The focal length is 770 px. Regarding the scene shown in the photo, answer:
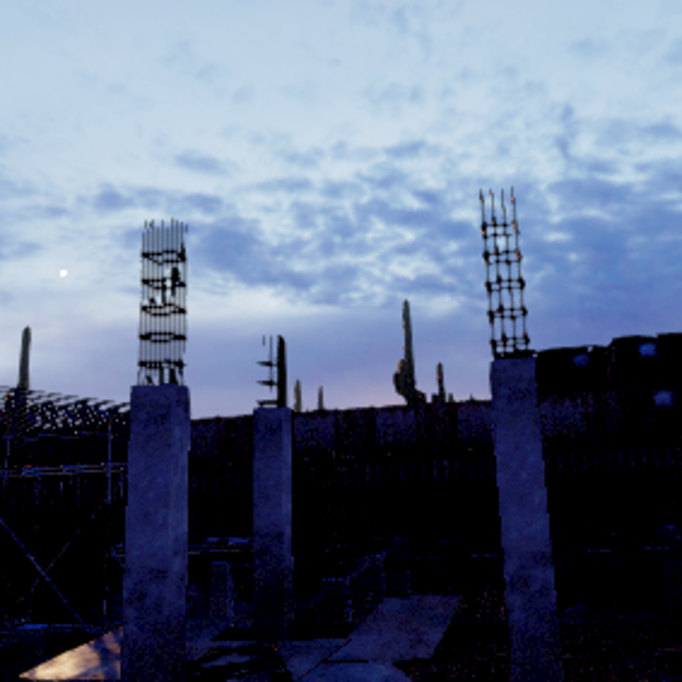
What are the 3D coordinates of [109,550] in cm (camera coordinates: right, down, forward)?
(-536, 491, 1969)

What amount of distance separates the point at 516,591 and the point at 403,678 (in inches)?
97.7

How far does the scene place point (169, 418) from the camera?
36.4ft

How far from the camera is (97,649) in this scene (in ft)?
48.3

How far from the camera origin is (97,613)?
2936cm

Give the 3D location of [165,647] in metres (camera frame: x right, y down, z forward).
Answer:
(-2.17, 3.88, 10.63)

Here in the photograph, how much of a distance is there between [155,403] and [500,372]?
4.78m

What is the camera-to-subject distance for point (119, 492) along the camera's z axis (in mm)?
31615

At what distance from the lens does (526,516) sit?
9754mm

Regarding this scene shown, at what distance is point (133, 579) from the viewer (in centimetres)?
1087

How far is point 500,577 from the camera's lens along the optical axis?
33158 mm

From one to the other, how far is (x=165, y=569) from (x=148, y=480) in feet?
3.87

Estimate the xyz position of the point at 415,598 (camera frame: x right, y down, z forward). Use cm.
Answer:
(175, 555, 1730)

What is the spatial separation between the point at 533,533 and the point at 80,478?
898 inches

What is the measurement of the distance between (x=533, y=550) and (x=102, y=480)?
23.9 m

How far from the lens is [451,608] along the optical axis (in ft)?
52.0

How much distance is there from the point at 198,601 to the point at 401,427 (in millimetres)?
11516

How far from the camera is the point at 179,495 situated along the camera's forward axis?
11.2 meters
